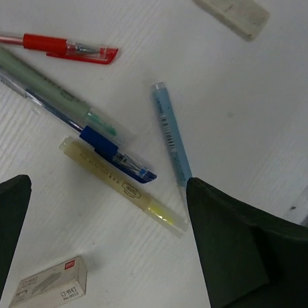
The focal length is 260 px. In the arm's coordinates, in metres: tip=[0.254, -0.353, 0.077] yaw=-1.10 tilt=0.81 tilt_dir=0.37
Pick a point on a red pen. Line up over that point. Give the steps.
Red pen: at (18, 40)
Where the gripper would land: (102, 168)
Offset right in the image ≈ -0.059 m
Offset up in the image ≈ 0.093 m
Image right, in the arm's axes = (cos(yaw), sin(yaw)) = (cos(-1.10), sin(-1.10)) = (0.454, -0.891)
Image up, in the arm's axes = (-sin(yaw), cos(yaw)) = (0.891, 0.454)
Move = offset right * image right + offset up * image up = -0.059 * (0.454, -0.891) + 0.093 * (0.891, 0.454) = (0.056, 0.095) m
Target = tip + move = (0.254, -0.353) + (0.056, 0.095) = (0.310, -0.258) m
Distance to move = sqrt(0.056^2 + 0.095^2) = 0.110 m
Lined up to begin with (within 0.02 m)? 0.110 >= 0.02, so no
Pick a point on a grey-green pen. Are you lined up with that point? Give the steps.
Grey-green pen: at (49, 90)
Where the gripper would land: (102, 168)
Offset right in the image ≈ -0.038 m
Offset up in the image ≈ 0.058 m
Image right, in the arm's axes = (cos(yaw), sin(yaw)) = (cos(-1.10), sin(-1.10)) = (0.454, -0.891)
Image up, in the arm's axes = (-sin(yaw), cos(yaw)) = (0.891, 0.454)
Move = offset right * image right + offset up * image up = -0.038 * (0.454, -0.891) + 0.058 * (0.891, 0.454) = (0.034, 0.060) m
Target = tip + move = (0.254, -0.353) + (0.034, 0.060) = (0.288, -0.293) m
Distance to move = sqrt(0.034^2 + 0.060^2) = 0.069 m
Lined up (within 0.02 m)? 0.069 >= 0.02, so no
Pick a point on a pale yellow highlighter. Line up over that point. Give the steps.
Pale yellow highlighter: at (122, 187)
Where the gripper would land: (102, 168)
Offset right in the image ≈ 0.016 m
Offset up in the image ≈ -0.015 m
Image right, in the arm's axes = (cos(yaw), sin(yaw)) = (cos(-1.10), sin(-1.10)) = (0.454, -0.891)
Image up, in the arm's axes = (-sin(yaw), cos(yaw)) = (0.891, 0.454)
Move = offset right * image right + offset up * image up = 0.016 * (0.454, -0.891) + (-0.015) * (0.891, 0.454) = (-0.006, -0.021) m
Target = tip + move = (0.254, -0.353) + (-0.006, -0.021) = (0.248, -0.374) m
Distance to move = sqrt((-0.006)^2 + (-0.021)^2) = 0.022 m
Lined up to begin with (within 0.02 m)? 0.022 >= 0.02, so no
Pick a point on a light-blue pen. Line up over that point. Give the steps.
Light-blue pen: at (172, 134)
Where the gripper would land: (102, 168)
Offset right in the image ≈ 0.053 m
Offset up in the image ≈ 0.026 m
Image right, in the arm's axes = (cos(yaw), sin(yaw)) = (cos(-1.10), sin(-1.10)) = (0.454, -0.891)
Image up, in the arm's axes = (-sin(yaw), cos(yaw)) = (0.891, 0.454)
Move = offset right * image right + offset up * image up = 0.053 * (0.454, -0.891) + 0.026 * (0.891, 0.454) = (0.047, -0.035) m
Target = tip + move = (0.254, -0.353) + (0.047, -0.035) = (0.301, -0.388) m
Distance to move = sqrt(0.047^2 + (-0.035)^2) = 0.059 m
Lined up to begin with (within 0.02 m)? 0.059 >= 0.02, so no
